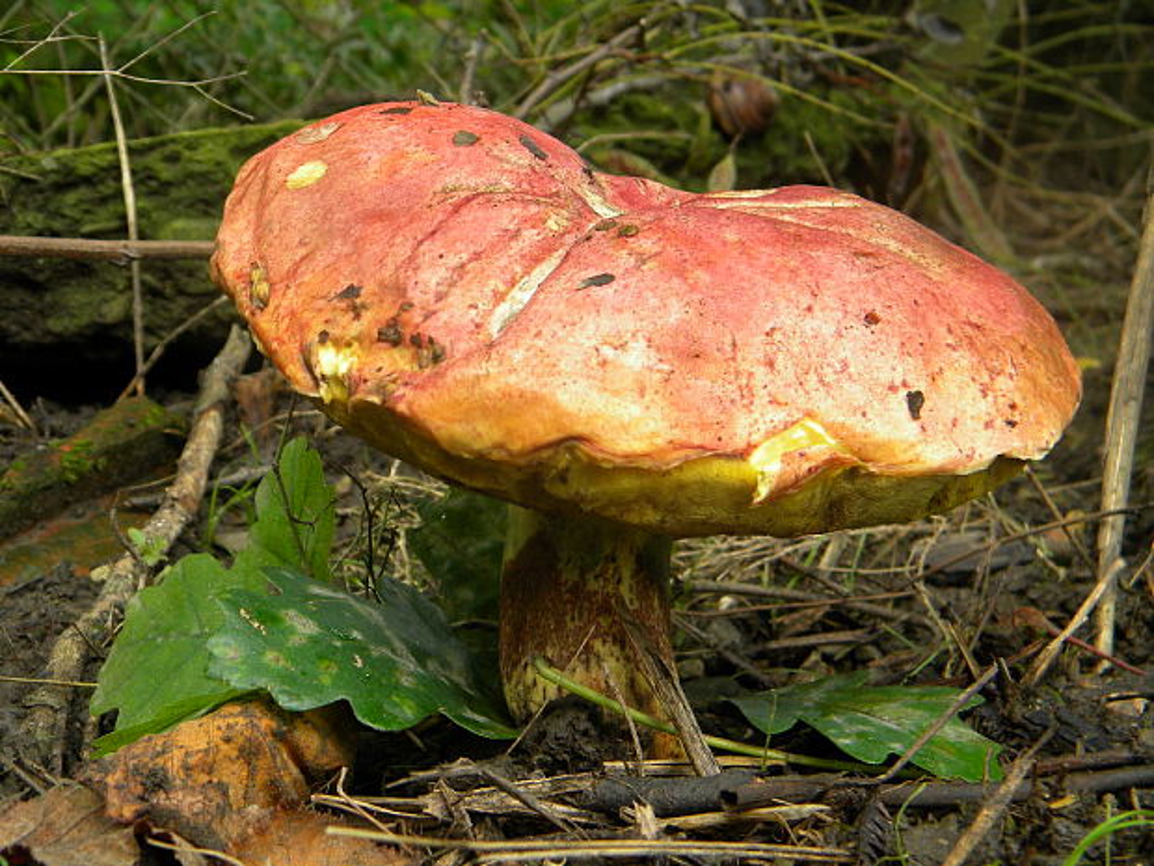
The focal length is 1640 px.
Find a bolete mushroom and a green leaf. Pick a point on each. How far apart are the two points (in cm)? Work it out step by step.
Bolete mushroom: pixel (630, 356), depth ≈ 23.7 cm
Green leaf: pixel (350, 654), depth ≈ 27.6 cm
Difference across the image ≈ 6.6 cm
Depth difference = 27.6 - 23.7 = 3.9 cm
Total distance = √(difference across the image² + depth difference²) = √(6.6² + 3.9²) = 7.7 cm
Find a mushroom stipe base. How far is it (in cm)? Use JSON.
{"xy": [581, 608], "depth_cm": 29.2}
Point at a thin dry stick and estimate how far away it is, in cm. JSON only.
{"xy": [127, 567], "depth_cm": 33.8}
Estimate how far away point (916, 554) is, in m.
0.414
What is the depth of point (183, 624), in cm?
29.2
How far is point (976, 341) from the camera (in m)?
0.254
